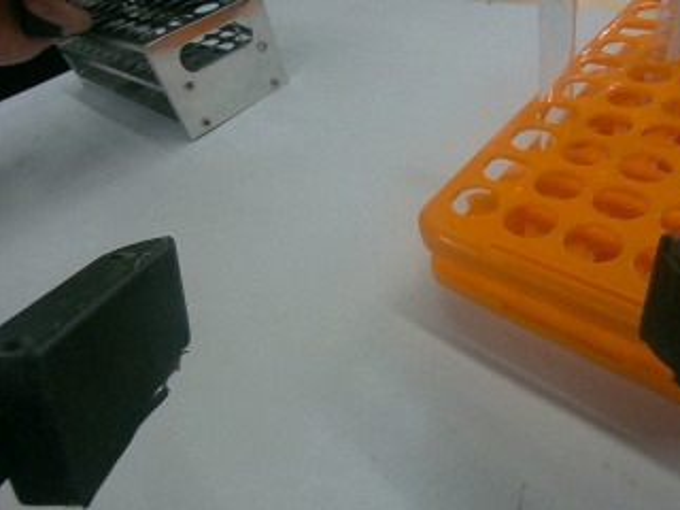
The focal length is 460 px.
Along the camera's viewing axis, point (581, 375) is 163 millimetres out.
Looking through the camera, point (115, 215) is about 324 millimetres away.
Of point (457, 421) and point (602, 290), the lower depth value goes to point (602, 290).
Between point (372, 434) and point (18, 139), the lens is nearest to point (372, 434).
